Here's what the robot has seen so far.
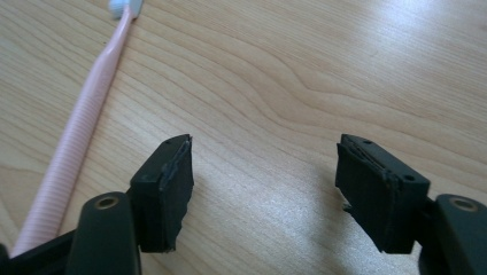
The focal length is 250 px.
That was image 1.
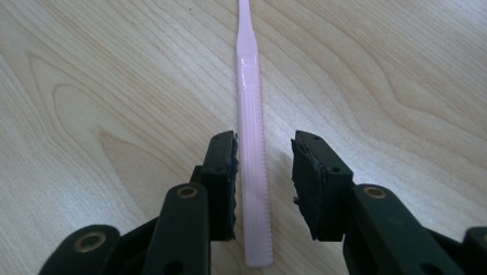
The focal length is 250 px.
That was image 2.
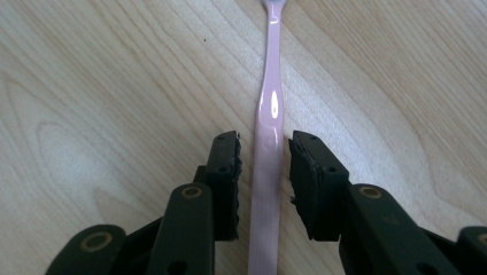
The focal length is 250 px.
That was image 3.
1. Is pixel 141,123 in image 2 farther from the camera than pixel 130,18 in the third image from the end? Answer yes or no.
No
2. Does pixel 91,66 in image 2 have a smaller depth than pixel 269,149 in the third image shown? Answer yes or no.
No
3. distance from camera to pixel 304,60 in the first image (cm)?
14.9 cm
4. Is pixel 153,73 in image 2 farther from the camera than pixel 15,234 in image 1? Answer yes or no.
Yes
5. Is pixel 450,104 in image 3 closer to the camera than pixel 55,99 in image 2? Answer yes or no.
Yes
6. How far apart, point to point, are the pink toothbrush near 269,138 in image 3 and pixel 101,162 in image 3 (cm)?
8.2 cm
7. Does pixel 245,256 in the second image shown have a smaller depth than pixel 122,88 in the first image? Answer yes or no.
Yes
